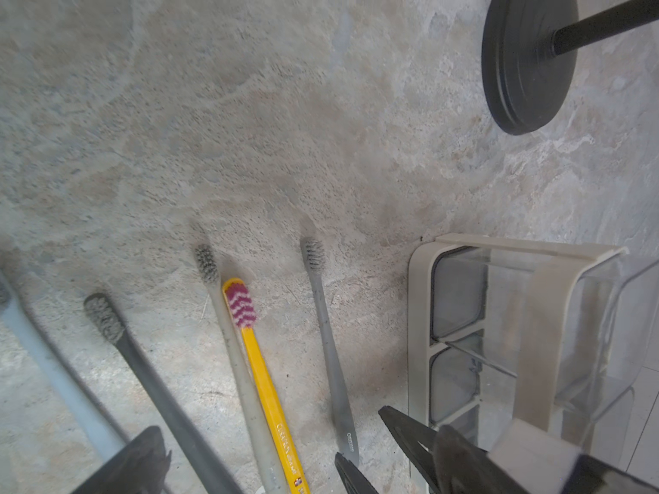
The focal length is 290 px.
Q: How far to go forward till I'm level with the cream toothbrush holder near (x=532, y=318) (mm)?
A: 62 mm
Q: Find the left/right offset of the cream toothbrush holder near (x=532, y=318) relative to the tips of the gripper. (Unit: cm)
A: Right by 12.2 cm
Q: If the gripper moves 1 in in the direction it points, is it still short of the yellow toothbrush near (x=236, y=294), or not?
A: Yep
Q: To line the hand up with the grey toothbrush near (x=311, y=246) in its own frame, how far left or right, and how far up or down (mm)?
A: Right by 6 mm, then up by 20 mm
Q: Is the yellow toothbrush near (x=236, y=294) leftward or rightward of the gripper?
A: Left
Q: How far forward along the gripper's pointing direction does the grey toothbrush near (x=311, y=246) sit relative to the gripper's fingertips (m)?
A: 0.103 m
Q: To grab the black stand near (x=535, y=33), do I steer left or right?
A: Right
